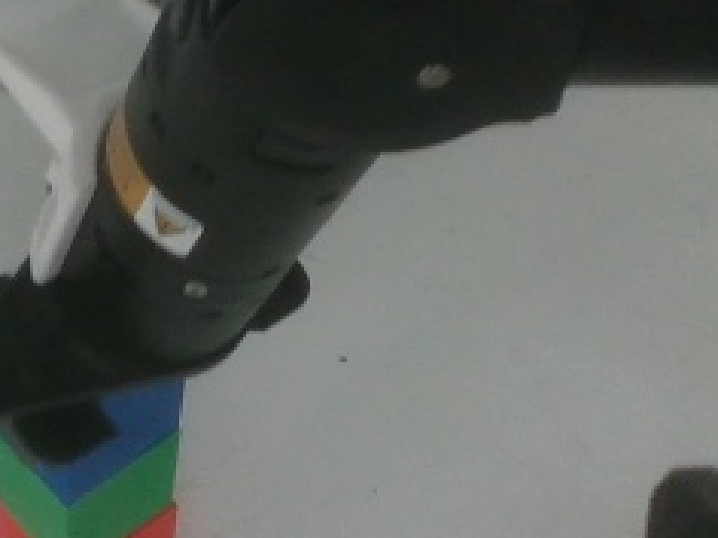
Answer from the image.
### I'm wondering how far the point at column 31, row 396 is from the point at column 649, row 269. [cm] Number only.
42.5

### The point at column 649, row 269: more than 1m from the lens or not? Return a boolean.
False

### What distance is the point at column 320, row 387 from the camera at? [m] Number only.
0.639

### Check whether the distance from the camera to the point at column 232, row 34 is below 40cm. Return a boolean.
True

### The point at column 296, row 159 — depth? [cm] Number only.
27.7

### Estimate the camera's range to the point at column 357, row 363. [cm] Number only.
65.2

